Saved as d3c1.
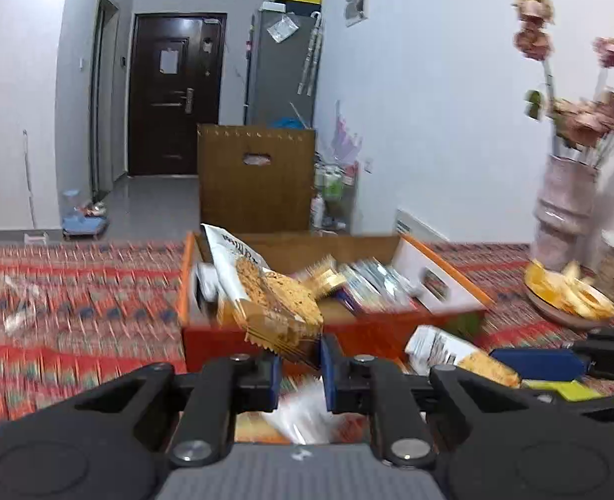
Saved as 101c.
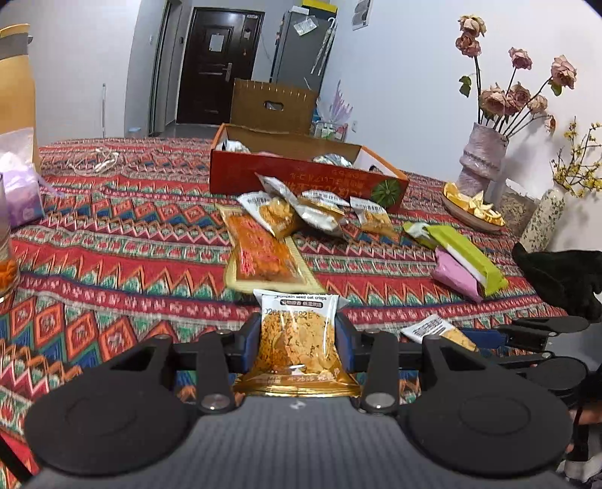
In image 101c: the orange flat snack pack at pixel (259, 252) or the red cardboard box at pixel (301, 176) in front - The orange flat snack pack.
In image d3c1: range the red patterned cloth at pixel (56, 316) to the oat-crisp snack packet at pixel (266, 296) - 368 millimeters.
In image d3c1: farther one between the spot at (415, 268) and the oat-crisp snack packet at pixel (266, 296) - The spot at (415, 268).
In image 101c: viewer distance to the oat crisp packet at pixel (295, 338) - 130 millimeters.
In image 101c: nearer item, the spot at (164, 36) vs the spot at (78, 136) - The spot at (78, 136).
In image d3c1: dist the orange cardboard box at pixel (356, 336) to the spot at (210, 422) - 274 millimeters.
